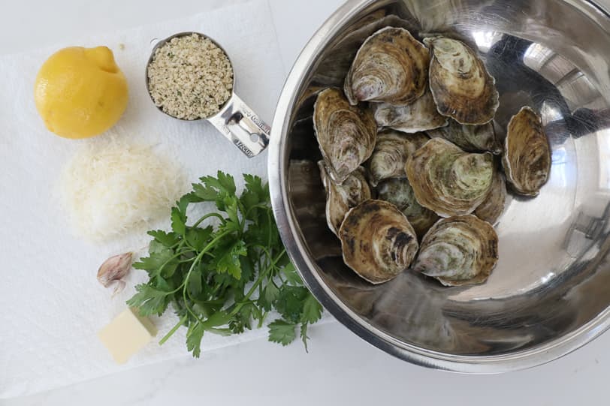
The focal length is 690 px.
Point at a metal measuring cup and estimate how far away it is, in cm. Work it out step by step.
Location: (230, 112)
Endpoints: (159, 40), (263, 150)
Span in pixels = sqrt((263 - 159)^2 + (150 - 40)^2) = 151 px
Real span ≈ 11.2 cm
Depth = focal length * real span / span in pixels = 690 * 11.2 / 151 = 51.2 cm
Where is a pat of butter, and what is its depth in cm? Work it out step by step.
Location: (127, 335)
Endpoints: (107, 348), (148, 319)
Span in pixels = sqrt((148 - 107)^2 + (348 - 319)^2) = 50 px
Real span ≈ 3.8 cm
Depth = focal length * real span / span in pixels = 690 * 3.8 / 50 = 52.4 cm
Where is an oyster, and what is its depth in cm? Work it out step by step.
Location: (342, 133)
Endpoints: (332, 88), (351, 172)
Span in pixels = sqrt((351 - 332)^2 + (172 - 88)^2) = 86 px
Real span ≈ 5.8 cm
Depth = focal length * real span / span in pixels = 690 * 5.8 / 86 = 46.5 cm
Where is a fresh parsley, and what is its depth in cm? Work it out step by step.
Location: (224, 269)
Endpoints: (172, 225), (307, 338)
Span in pixels = sqrt((307 - 172)^2 + (338 - 225)^2) = 176 px
Real span ≈ 12.7 cm
Depth = focal length * real span / span in pixels = 690 * 12.7 / 176 = 49.8 cm
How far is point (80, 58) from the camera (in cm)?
50.0
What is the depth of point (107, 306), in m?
0.54
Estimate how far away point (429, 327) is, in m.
0.48
